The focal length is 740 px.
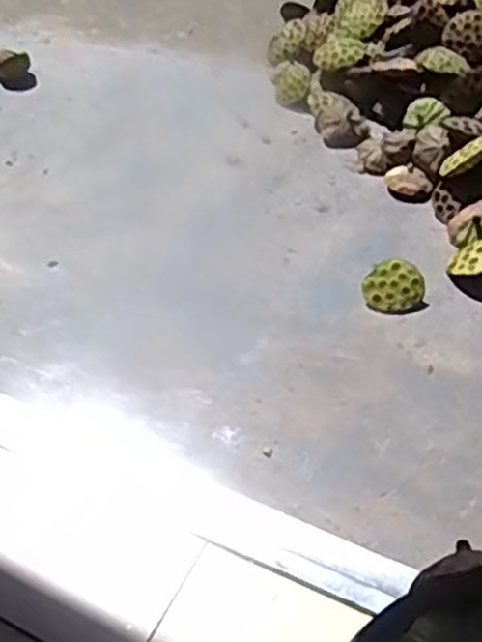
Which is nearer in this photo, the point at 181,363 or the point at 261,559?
the point at 261,559

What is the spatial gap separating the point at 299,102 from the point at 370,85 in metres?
0.166

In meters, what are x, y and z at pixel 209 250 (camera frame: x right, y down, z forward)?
(-0.061, -0.133, 1.423)

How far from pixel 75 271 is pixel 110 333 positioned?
7.78 inches

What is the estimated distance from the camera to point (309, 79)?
1.830 m

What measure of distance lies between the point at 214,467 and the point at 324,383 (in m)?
0.230

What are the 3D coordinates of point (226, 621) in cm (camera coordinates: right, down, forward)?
(-1.7, 35.6, 87.7)

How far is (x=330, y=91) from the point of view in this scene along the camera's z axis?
1793 mm

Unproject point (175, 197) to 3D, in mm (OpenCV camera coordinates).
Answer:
(-138, -257, 1556)

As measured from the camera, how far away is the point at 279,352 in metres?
1.242

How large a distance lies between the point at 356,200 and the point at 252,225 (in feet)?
0.743

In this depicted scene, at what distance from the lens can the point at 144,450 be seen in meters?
1.103

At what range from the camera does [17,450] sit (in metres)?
1.132

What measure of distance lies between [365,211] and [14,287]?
2.319ft

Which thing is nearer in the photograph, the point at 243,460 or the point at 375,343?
the point at 243,460

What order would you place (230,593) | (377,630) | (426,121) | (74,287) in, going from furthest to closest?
(426,121) > (74,287) > (230,593) > (377,630)

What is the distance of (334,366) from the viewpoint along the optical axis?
3.971 ft

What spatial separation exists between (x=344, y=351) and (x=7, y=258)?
0.700 meters

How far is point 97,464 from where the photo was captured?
109.5cm

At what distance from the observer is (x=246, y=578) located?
2.987 feet

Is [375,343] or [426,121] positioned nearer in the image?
[375,343]

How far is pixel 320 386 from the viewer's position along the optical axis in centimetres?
118.1

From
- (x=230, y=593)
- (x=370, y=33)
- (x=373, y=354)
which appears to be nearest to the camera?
(x=230, y=593)
